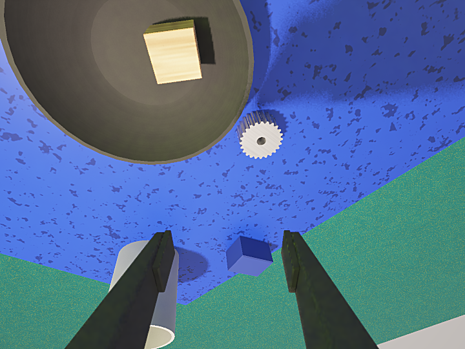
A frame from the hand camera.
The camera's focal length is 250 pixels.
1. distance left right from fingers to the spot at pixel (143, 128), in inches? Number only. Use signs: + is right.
-2.7
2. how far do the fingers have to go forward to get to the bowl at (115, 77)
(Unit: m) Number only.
0.112
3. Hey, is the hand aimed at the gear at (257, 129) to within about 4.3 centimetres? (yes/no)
Yes.
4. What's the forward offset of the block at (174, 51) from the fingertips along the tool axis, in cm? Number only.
8.5
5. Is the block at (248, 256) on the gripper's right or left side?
right
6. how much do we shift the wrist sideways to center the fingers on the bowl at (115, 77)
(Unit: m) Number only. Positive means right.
-0.081
